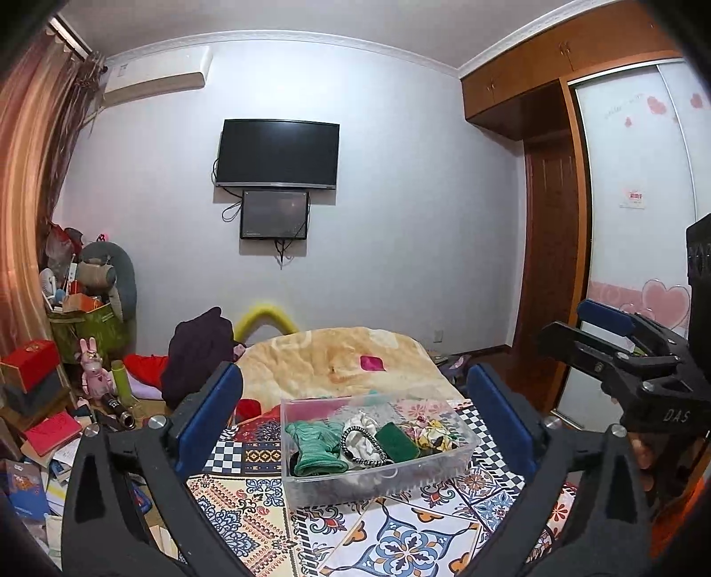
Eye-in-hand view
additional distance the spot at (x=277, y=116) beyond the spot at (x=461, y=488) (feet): 4
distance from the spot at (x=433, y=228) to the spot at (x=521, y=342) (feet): 5
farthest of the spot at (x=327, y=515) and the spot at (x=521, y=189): spot at (x=521, y=189)
